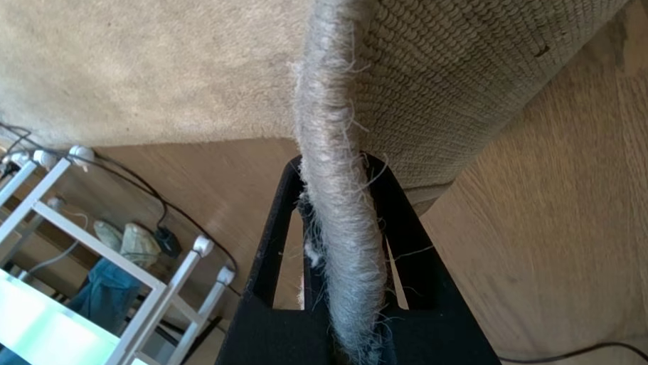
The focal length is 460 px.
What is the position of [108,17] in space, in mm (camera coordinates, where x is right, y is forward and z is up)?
(-267, 560, 204)

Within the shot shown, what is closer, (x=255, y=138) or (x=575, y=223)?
(x=575, y=223)

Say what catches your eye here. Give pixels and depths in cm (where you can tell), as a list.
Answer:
- white rack [54, 284]: 204.7 cm
- thin black cable [602, 345]

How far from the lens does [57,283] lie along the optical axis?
2.05 meters

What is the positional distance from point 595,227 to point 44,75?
0.86 metres

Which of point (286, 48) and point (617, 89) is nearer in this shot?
point (617, 89)

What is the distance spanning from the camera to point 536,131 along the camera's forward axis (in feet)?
1.37

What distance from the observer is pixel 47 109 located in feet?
2.99

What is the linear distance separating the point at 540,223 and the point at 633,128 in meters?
0.16

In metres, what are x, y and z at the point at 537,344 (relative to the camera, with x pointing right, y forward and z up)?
(0.345, 0.765, -0.264)

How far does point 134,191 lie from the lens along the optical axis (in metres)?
1.10

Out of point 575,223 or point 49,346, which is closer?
point 575,223

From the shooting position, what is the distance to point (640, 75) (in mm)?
342

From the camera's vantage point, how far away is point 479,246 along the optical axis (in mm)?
598

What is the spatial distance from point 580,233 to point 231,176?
1.706 feet

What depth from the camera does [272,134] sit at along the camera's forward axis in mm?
606

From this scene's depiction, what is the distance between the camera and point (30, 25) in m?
0.66

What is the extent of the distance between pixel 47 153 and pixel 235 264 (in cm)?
55.8
